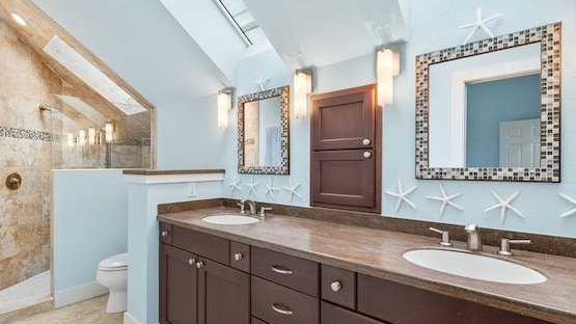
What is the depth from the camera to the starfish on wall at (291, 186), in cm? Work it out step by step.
Edge pixels: (290, 176), (290, 199)
Actual size across the view ≈ 16.8 cm
Size in pixels = 199 - 176 = 23 px
Focal length ≈ 300 px
Depth = focal length * actual size / size in pixels = 300 * 16.8 / 23 = 219.1 cm
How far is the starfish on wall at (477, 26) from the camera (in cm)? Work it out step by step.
Edge pixels: (464, 43), (501, 14)
Actual size across the view ≈ 22.1 cm
Size in pixels = sqrt((501 - 464)^2 + (43 - 14)^2) = 47 px
Depth = focal length * actual size / size in pixels = 300 * 22.1 / 47 = 141.1 cm
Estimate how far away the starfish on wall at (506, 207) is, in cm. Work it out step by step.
Edge pixels: (484, 212), (521, 212)
Actual size across the view ≈ 16.5 cm
Size in pixels = 521 - 484 = 37 px
Depth = focal length * actual size / size in pixels = 300 * 16.5 / 37 = 133.8 cm
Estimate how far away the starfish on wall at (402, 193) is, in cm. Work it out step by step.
Edge pixels: (398, 179), (398, 210)
Actual size across the view ≈ 17.2 cm
Size in pixels = 210 - 179 = 31 px
Depth = focal length * actual size / size in pixels = 300 * 17.2 / 31 = 166.5 cm
